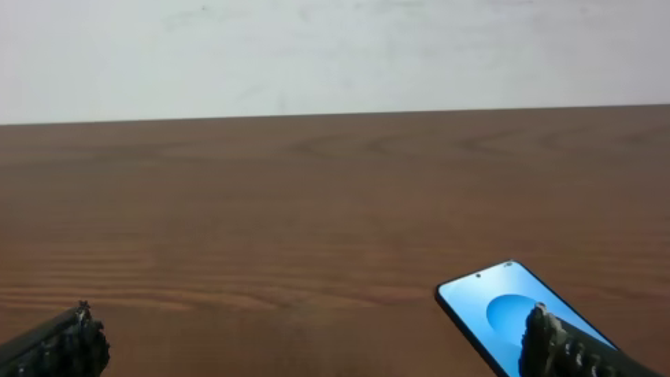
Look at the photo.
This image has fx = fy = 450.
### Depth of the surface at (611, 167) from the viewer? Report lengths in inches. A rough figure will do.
19 in

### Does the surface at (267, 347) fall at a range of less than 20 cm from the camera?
no

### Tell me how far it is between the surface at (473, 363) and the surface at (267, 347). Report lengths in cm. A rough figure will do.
13 cm

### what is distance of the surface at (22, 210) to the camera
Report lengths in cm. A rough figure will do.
43 cm

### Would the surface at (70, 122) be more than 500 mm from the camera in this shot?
yes

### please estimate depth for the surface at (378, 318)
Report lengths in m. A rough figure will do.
0.31 m

